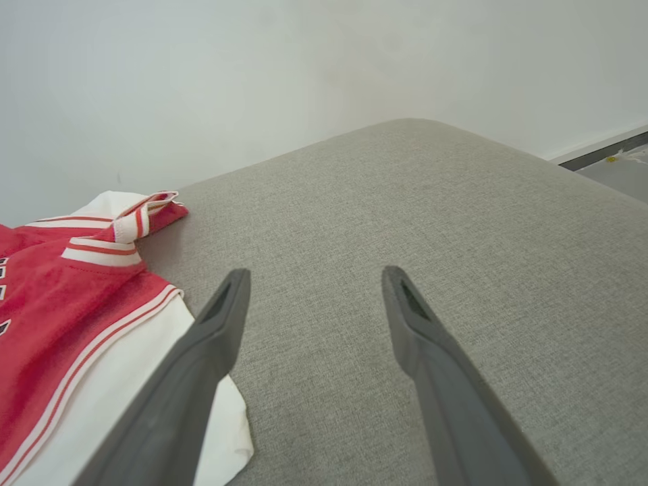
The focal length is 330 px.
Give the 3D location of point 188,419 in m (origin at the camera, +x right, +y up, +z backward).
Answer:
(-0.027, -0.035, -0.064)

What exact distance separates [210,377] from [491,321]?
0.512 ft

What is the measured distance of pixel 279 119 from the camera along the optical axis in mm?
600

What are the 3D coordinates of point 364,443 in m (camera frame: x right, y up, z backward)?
(0.018, -0.091, -0.142)

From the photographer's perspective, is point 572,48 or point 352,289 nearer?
point 352,289

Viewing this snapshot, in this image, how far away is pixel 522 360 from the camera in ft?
0.52

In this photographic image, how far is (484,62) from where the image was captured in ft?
2.12

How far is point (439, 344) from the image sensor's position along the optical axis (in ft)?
0.25

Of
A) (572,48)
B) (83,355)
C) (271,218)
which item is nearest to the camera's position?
(83,355)

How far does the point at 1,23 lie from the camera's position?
44.1 cm

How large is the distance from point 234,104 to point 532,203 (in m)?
0.49

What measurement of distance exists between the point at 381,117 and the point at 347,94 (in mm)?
82

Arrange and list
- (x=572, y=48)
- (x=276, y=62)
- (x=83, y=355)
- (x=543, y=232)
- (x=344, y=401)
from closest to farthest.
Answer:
(x=344, y=401)
(x=83, y=355)
(x=543, y=232)
(x=276, y=62)
(x=572, y=48)

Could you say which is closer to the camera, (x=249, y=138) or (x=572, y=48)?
(x=249, y=138)

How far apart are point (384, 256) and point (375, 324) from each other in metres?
0.06

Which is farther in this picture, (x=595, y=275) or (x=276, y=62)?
(x=276, y=62)

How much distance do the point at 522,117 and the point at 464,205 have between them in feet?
2.01

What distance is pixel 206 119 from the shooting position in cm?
56.8

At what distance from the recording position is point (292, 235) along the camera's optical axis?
269 millimetres

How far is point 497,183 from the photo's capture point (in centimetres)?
28.2

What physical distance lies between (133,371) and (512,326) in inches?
8.38

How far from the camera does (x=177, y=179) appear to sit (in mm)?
598

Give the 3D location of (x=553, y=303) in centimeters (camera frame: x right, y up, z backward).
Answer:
(12.9, -3.4, -17.8)
